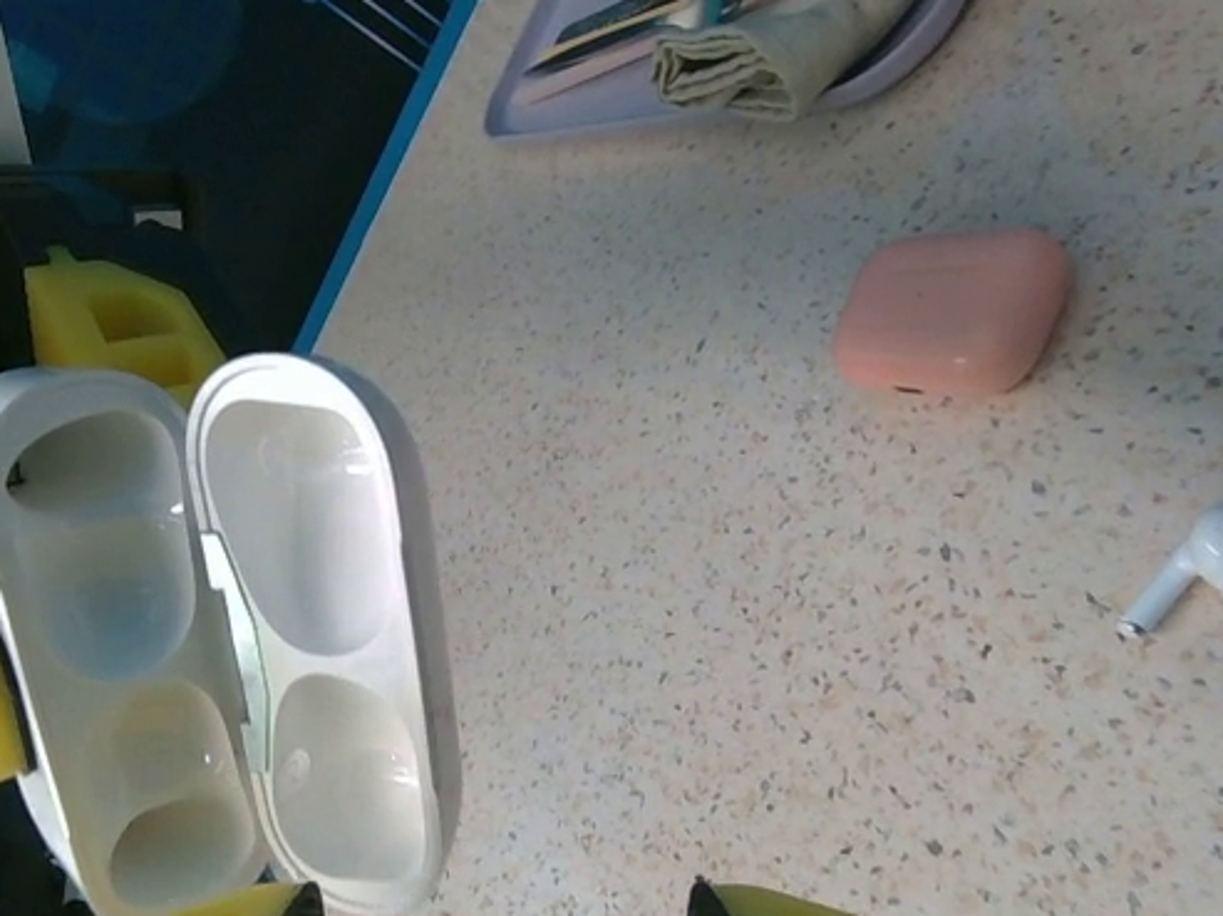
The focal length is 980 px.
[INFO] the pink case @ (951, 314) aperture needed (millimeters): 56
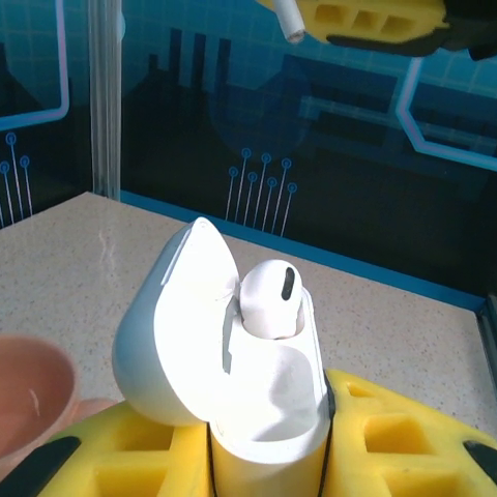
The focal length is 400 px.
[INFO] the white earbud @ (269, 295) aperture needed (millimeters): 14
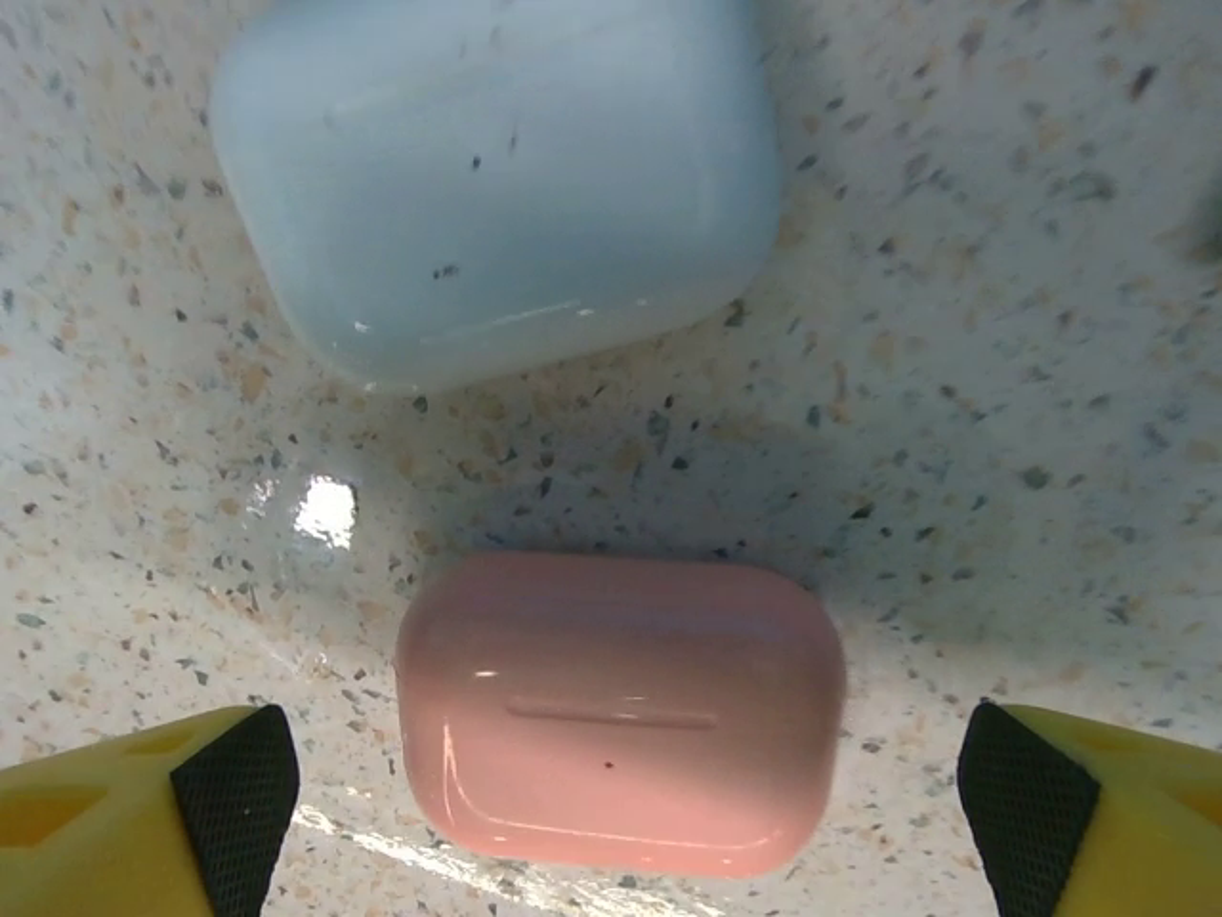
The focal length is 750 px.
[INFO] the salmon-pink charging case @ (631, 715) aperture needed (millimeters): 58
